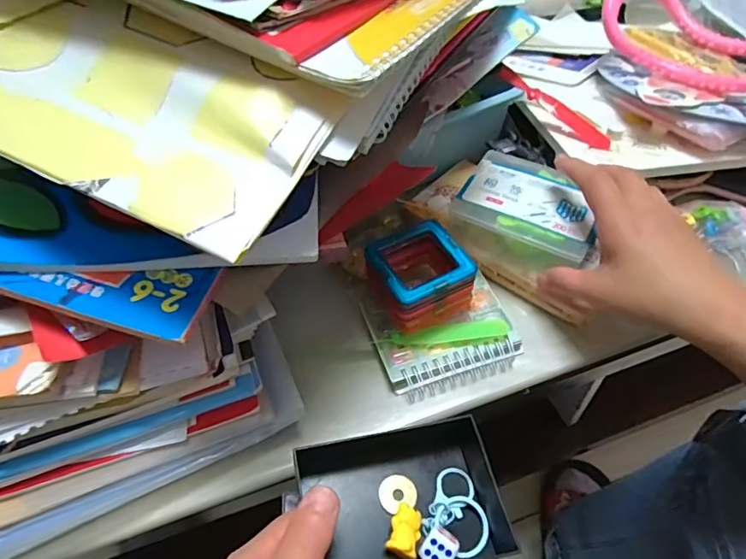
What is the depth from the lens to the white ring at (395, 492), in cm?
28.2
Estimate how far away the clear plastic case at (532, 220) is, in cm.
42.0
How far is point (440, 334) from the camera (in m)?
0.39
